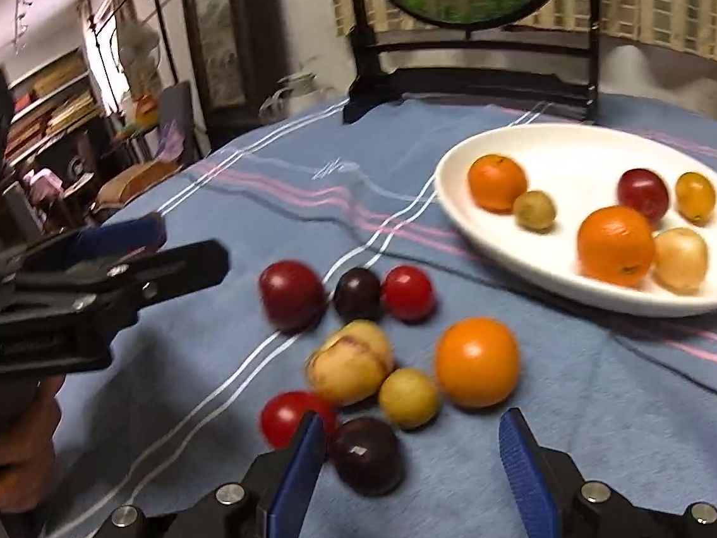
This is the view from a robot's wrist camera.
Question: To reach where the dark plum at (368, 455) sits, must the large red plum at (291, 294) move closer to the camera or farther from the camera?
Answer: closer

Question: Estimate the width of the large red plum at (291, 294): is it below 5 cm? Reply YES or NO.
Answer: YES

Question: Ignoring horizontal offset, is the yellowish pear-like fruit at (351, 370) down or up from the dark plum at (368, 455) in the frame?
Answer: up

